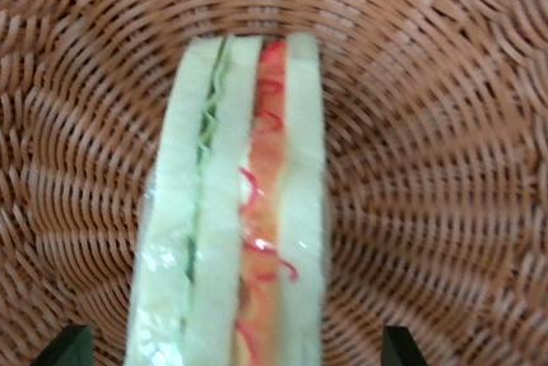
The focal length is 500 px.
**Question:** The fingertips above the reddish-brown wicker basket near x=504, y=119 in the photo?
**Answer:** No.

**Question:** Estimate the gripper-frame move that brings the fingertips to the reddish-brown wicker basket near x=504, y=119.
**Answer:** Right: 99 millimetres / up: 69 millimetres / forward: 37 millimetres.

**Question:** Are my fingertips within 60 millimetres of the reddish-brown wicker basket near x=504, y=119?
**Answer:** No.

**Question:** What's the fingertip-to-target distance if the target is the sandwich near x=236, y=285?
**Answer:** Roughly 42 millimetres.

